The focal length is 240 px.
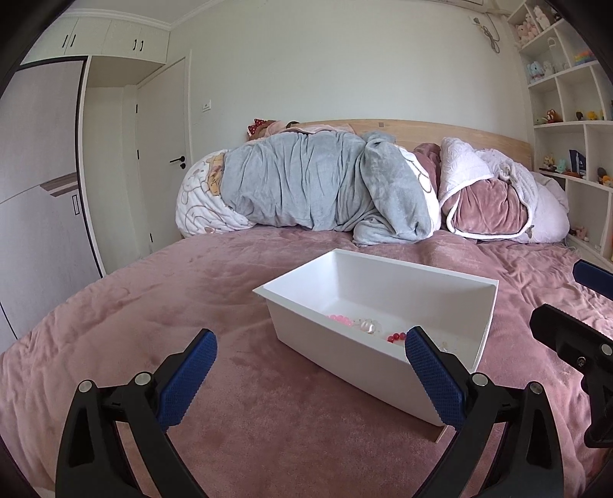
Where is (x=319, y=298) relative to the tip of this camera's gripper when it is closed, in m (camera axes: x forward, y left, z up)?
(0.296, -0.020, -0.027)

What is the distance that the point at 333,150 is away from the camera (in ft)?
2.77

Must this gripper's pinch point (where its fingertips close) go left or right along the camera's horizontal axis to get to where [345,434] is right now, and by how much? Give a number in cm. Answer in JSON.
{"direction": "right", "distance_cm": 3.9}

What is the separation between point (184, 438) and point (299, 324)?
0.684ft

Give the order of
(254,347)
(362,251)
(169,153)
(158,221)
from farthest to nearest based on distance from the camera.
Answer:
1. (158,221)
2. (169,153)
3. (362,251)
4. (254,347)

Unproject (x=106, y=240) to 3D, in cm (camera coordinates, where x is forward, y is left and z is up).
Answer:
(166.6, 197.9, 23.4)

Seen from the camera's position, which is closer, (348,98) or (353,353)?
(353,353)

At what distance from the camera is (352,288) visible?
43.0cm

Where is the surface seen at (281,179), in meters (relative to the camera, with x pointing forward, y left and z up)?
(0.868, 0.106, 0.328)

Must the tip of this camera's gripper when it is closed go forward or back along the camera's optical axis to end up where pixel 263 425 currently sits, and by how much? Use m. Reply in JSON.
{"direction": "forward", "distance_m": 0.089}

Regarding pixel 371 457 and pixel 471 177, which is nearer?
pixel 371 457

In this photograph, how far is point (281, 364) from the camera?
1.032ft

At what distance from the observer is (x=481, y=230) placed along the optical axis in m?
0.70

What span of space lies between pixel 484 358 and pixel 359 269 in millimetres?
254

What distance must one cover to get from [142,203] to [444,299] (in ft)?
9.07

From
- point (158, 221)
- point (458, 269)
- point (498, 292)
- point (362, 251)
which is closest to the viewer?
point (498, 292)

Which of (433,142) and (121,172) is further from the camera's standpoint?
(121,172)

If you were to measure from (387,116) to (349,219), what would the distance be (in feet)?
2.77

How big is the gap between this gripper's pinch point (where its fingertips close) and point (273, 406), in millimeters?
183

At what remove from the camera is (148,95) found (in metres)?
1.52

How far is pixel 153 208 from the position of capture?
2.02 m

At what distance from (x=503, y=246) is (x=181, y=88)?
2530mm

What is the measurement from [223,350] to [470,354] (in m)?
0.38

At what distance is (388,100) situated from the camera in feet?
3.61

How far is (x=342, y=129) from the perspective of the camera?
1.09 meters

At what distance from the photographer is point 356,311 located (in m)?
0.41

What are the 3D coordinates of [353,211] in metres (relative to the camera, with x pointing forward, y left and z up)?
(0.812, -0.157, 0.189)
